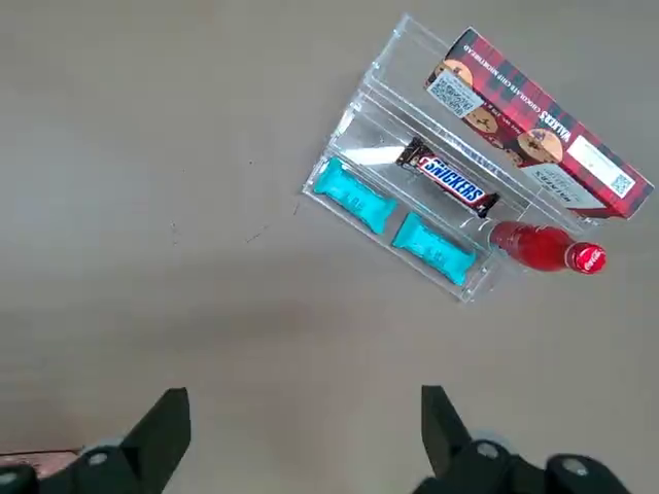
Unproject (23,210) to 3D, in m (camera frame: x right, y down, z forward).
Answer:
(-0.484, -0.060, 0.622)

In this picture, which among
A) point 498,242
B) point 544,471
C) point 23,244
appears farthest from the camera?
point 23,244

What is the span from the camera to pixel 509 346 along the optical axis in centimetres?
64.4

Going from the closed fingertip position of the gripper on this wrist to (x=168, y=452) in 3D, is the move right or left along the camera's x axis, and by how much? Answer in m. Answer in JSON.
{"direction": "left", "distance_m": 0.041}

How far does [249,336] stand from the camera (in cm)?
64.5

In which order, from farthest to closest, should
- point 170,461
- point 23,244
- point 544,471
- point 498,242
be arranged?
1. point 23,244
2. point 498,242
3. point 170,461
4. point 544,471

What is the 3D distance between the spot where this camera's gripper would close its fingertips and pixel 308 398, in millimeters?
539

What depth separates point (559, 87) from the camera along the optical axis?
59.4 centimetres

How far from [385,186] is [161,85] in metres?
0.37

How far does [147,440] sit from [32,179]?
676 millimetres

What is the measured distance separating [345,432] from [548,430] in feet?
1.11

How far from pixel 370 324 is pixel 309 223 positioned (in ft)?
0.62

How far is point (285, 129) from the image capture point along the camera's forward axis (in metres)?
0.60

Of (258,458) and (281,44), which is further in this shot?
(258,458)

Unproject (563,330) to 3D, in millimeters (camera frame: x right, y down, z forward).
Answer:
(376, 133, 640)

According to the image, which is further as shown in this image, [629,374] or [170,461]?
[629,374]

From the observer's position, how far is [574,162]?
14.89 inches

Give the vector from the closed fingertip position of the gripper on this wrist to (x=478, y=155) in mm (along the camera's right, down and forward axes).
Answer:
(180, -163, 306)

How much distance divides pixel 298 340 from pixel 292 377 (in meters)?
0.06

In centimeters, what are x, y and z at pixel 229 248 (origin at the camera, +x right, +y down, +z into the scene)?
(-16.0, 0.0, 62.7)

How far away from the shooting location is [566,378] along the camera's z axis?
64.9 centimetres

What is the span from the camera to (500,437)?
664mm

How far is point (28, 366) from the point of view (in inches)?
25.71

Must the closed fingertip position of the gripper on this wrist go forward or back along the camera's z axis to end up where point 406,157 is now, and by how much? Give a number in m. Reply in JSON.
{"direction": "forward", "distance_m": 0.370}

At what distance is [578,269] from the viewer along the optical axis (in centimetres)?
37.8

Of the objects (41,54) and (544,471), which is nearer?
(544,471)

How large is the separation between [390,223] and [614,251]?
357mm
